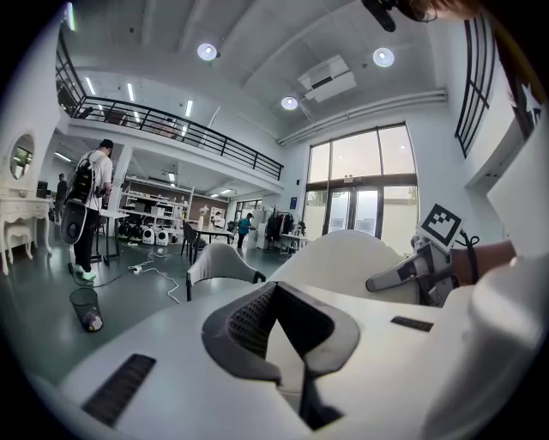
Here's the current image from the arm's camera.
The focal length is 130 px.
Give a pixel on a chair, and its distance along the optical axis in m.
(222, 263), 0.94 m

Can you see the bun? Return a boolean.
false

